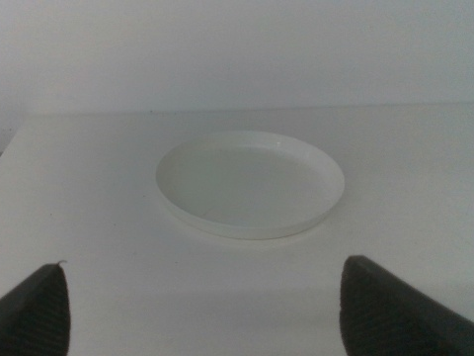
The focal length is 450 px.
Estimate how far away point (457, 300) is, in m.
0.322
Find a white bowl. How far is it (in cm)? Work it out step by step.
Position in the image: (250, 183)
Opposite edges: (157, 185), (345, 185)
Apparent size = 345 − 157 = 188 px
Actual size ≈ 17.9 cm
Distance = focal length × actual size / apparent size = 450 × 17.9 / 188 = 42.8 cm
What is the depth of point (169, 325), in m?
0.308
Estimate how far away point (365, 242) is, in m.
0.378
